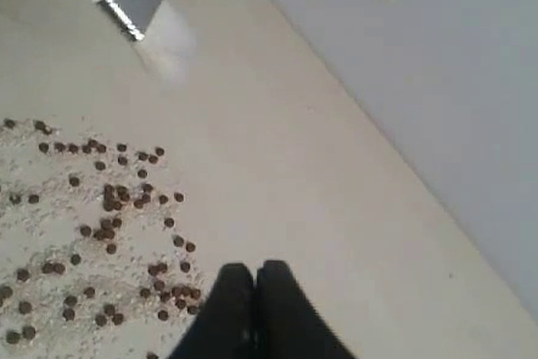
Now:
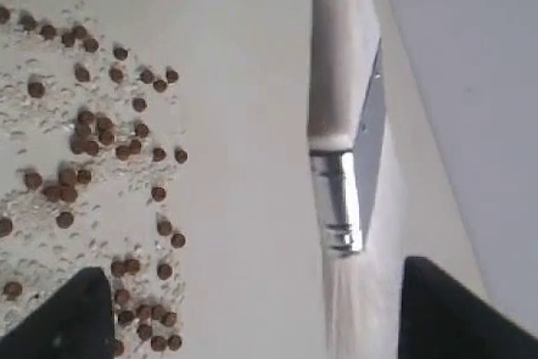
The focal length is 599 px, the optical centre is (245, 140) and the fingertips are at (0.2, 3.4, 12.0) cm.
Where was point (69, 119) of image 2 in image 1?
[99, 193]
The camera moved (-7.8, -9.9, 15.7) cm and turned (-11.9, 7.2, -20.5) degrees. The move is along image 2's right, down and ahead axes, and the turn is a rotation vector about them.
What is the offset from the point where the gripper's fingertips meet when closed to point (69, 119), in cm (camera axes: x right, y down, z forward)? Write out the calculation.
Same point in image 1: (99, 193)
Lens distortion: small
Corrected for the turn = (99, 193) rotated by (11.9, -7.2, 20.5) degrees = (28, -1)
Shift in y = -1 − 119 = -120 px
Pixels from centre = -1 − 140 = -141 px
Depth = (focal length × move down − pixels from centre × move ahead) ÷ shift = (599 × (-9.9) − (-141) × 15.7) ÷ (-120) = (-5930.1 − (-2213.7)) ÷ (-120) = -3716.4 ÷ (-120) = 31.0 cm
Right of the camera = (x − centre x) × depth ÷ focal length = (69 − 245) × 31.0 ÷ 599 = -9.1 cm
Down from the camera = (y − centre y) × depth ÷ focal length = (119 − 140) × 31.0 ÷ 599 = -1.1 cm
Offset = (right, down, depth) − fingertips = (-9.1, -1.1, 31.0) − (0.2, 3.4, 12.0) = (-9.3, -4.5, 19.0) cm
Is that point where the fingertips would close? no
